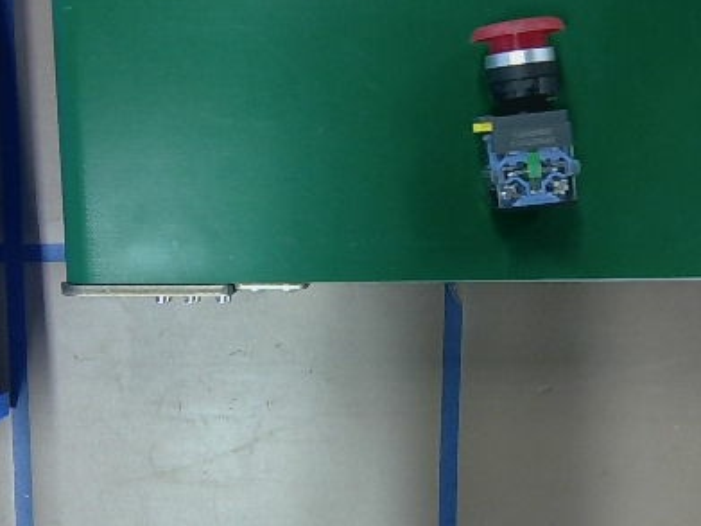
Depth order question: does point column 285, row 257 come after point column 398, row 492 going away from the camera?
no
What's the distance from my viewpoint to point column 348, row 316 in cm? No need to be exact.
46 cm
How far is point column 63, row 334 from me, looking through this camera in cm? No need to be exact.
46 cm
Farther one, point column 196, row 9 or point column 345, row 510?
point column 345, row 510
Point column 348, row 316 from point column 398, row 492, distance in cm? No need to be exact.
10 cm
